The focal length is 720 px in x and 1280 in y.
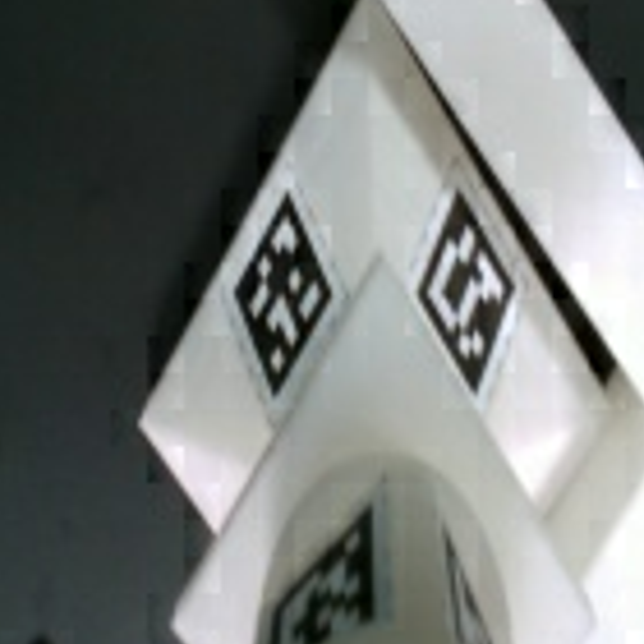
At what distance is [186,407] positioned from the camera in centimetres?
18.3

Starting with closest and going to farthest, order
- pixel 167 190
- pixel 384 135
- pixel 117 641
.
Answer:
1. pixel 384 135
2. pixel 167 190
3. pixel 117 641

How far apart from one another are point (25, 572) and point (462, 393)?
5.54 inches

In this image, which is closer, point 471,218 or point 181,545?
point 471,218

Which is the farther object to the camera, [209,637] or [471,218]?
[471,218]

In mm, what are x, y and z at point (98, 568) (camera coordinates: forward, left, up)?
(207, 63, -39)

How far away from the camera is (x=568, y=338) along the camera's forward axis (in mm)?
176

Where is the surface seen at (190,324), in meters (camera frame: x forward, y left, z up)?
(0.183, 0.033, 0.000)

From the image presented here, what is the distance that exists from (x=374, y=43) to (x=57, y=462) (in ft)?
0.357

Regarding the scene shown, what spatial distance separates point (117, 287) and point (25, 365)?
29 mm

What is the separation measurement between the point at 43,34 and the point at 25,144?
0.017 metres

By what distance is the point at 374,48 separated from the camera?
0.164m

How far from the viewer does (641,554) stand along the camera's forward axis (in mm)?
167

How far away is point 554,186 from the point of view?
152 mm

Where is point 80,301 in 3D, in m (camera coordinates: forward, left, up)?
(0.193, 0.063, 0.003)

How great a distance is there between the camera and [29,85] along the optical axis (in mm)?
183

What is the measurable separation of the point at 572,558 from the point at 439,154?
6.4 cm

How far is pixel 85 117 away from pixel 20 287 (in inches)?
1.26

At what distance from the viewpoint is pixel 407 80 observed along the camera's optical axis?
0.543ft

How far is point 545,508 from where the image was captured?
0.182m

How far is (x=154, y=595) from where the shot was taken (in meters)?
0.208

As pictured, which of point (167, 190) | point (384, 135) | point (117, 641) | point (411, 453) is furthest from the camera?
point (117, 641)
